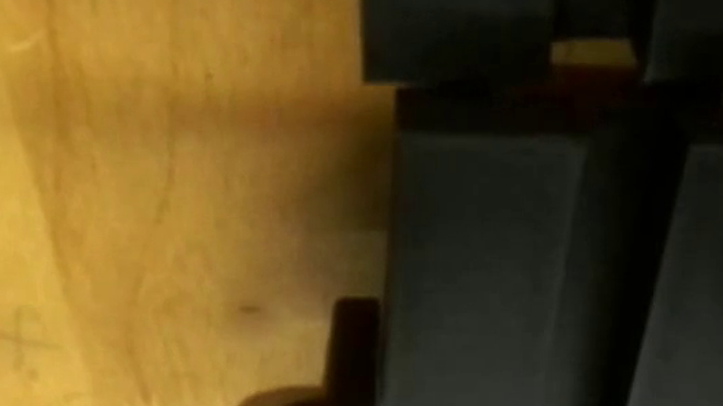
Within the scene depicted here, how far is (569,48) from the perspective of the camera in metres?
0.142

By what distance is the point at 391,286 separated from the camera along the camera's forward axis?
0.439ft

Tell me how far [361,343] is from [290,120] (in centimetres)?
4.0

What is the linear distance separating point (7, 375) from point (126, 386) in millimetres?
23

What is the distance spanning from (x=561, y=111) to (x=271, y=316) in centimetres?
7.9

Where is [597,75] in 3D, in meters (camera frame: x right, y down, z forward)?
(0.034, -0.018, 0.143)

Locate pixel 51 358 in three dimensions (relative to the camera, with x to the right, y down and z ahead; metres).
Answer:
(-0.059, 0.030, 0.194)

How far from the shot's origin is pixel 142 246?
177 mm

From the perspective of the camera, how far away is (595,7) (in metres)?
0.133

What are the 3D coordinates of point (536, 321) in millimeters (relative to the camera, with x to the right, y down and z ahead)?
(24, 16, 135)

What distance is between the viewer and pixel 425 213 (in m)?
0.128

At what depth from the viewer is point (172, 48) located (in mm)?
154

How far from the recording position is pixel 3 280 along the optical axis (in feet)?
0.600

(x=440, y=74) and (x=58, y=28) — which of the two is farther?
(x=58, y=28)

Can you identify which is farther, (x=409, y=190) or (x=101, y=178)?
(x=101, y=178)

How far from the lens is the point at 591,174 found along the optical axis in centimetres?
13.5

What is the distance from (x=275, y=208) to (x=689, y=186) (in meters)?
0.072

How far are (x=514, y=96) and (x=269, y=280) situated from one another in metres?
0.068

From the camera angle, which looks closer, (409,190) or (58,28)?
(409,190)

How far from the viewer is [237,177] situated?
0.168 m

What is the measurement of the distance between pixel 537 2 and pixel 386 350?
0.168 feet
